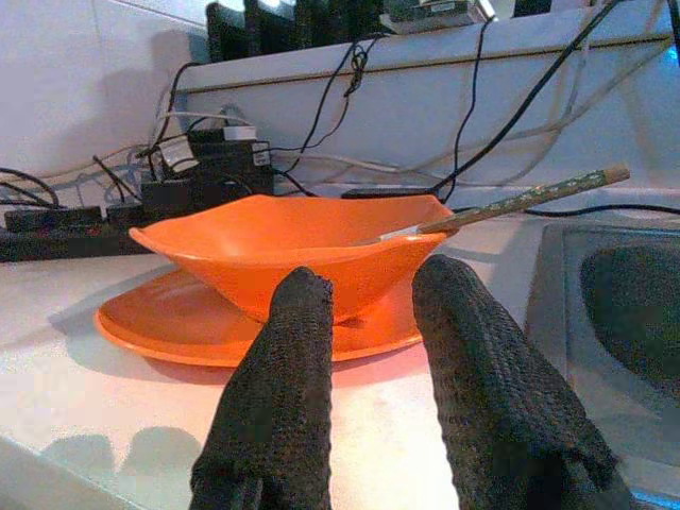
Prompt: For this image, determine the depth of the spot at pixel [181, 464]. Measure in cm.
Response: approx. 15.7 centimeters

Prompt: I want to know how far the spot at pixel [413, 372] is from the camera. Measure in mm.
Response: approx. 208 millimeters

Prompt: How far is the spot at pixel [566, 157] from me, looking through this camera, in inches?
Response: approx. 19.9 inches

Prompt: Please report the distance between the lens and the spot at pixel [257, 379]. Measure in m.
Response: approx. 0.065 meters

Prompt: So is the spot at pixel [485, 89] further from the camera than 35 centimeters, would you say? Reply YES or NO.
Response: YES

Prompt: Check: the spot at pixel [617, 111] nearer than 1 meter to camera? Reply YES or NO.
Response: YES

